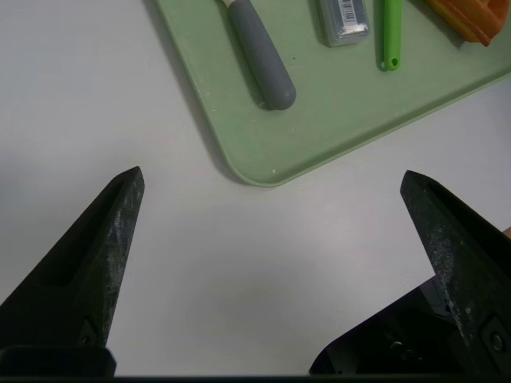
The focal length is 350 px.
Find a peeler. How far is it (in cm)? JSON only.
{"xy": [261, 52], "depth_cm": 25.4}
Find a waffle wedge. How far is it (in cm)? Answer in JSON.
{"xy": [474, 17], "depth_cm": 29.6}
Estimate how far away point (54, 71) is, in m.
0.234
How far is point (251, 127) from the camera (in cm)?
27.0
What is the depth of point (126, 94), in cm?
24.7
